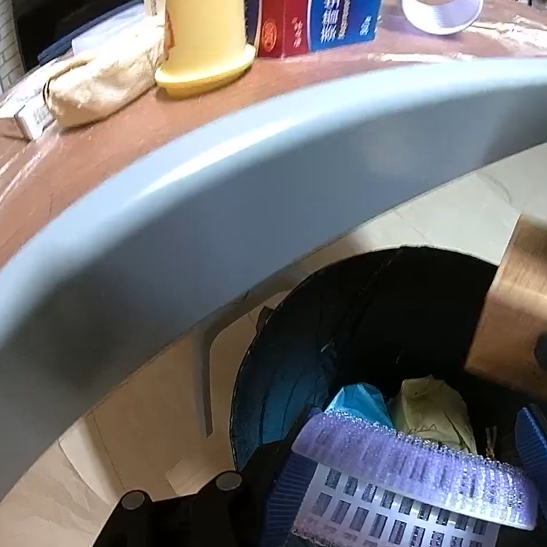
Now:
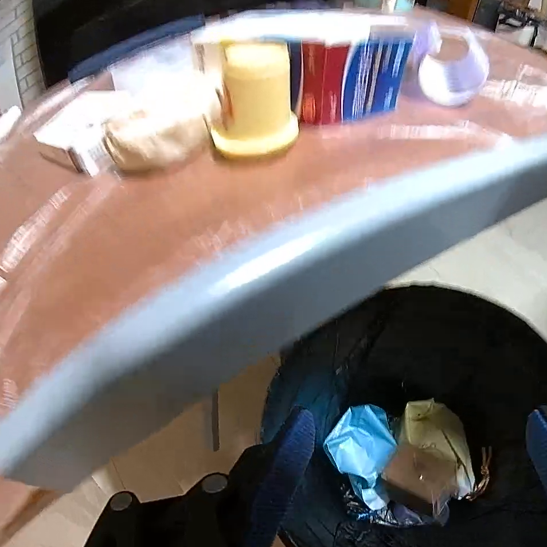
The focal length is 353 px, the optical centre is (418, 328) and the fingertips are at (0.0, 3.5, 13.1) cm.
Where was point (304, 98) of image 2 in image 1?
[263, 26]
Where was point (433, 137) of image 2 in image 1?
[417, 60]
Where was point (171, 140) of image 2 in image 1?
[110, 84]
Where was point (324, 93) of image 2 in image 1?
[287, 17]
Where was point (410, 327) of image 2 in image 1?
[404, 294]
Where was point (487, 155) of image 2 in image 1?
[481, 62]
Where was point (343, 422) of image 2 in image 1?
[335, 404]
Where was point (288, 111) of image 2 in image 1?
[242, 36]
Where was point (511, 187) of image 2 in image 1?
[512, 103]
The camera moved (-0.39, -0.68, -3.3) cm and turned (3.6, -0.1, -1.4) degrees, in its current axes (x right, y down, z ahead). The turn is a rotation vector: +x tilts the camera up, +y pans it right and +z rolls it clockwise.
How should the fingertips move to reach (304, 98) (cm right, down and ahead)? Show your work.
Match in image 1: (263, 26)
Lens distortion: too large to triangulate
Depth: about 12.1 cm
Right of the camera: about -4.8 cm
Down from the camera: about -9.8 cm
From the fingertips = (right, down, depth) - fingertips = (-4.8, -9.8, 12.1) - (0.0, 3.5, 13.1) = (-4.8, -13.3, -1.0) cm
Would closing now pinch that exact spot? no
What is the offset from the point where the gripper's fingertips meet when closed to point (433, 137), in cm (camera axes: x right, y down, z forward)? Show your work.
Match in image 1: (417, 60)
Lens distortion: too large to triangulate
Depth: about 14.7 cm
Right of the camera: about 0.7 cm
Down from the camera: about -8.9 cm
From the fingertips = (right, down, depth) - fingertips = (0.7, -8.9, 14.7) - (0.0, 3.5, 13.1) = (0.7, -12.4, 1.6) cm
Would closing now pinch that exact spot? no
